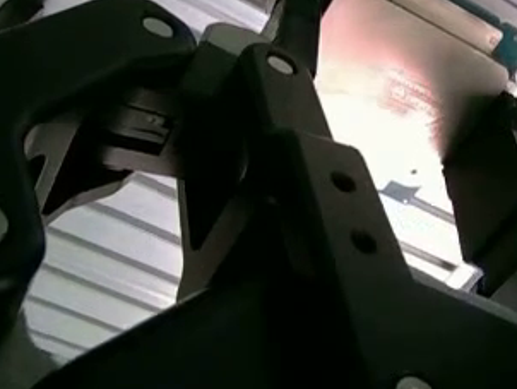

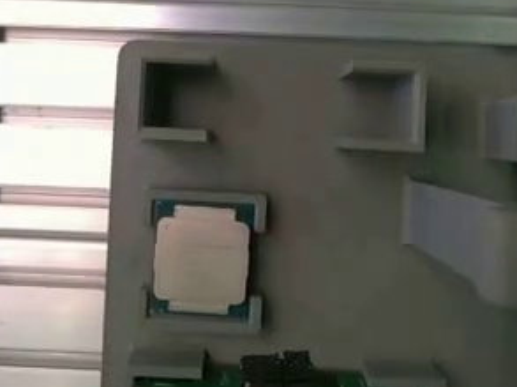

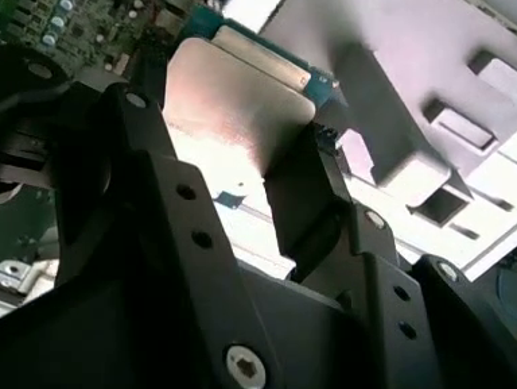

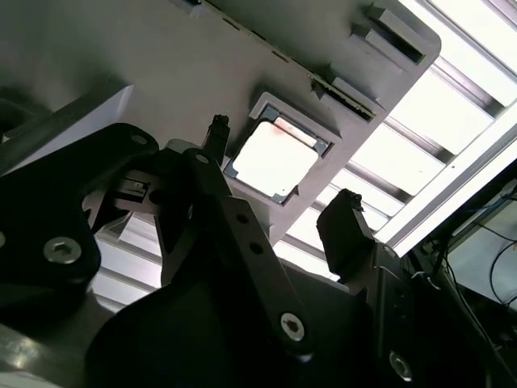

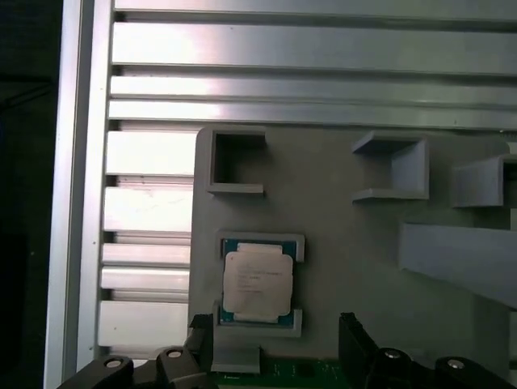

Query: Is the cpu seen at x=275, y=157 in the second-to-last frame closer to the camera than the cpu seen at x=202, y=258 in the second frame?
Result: yes
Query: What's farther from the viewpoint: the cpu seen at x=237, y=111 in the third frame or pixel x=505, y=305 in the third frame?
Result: pixel x=505, y=305 in the third frame
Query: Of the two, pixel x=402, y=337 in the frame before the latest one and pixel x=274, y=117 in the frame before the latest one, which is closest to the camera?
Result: pixel x=402, y=337 in the frame before the latest one
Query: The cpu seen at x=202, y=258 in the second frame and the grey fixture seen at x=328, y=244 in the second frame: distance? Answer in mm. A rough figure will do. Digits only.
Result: 63
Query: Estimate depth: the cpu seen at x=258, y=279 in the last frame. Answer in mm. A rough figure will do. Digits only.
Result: 203
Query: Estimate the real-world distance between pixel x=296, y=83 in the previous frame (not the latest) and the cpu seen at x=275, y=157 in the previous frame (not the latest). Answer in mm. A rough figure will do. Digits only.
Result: 46
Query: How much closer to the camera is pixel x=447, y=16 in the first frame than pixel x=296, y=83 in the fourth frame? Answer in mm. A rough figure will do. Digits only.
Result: 57
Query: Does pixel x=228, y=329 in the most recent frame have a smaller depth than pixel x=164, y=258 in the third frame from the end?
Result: no
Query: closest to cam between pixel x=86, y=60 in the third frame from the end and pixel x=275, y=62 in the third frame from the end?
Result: pixel x=275, y=62 in the third frame from the end
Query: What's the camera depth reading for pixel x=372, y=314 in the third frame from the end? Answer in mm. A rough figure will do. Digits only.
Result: 90
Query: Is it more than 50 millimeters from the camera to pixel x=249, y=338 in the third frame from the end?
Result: yes
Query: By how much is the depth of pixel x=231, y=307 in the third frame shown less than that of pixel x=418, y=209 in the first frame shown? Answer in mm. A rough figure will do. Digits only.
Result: 400
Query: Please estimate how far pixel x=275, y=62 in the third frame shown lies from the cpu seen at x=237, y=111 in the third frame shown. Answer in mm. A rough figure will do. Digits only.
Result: 18
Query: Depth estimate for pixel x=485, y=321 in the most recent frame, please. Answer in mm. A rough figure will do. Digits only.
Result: 217
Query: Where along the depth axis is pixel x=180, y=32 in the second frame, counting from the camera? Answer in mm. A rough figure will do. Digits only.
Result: 342
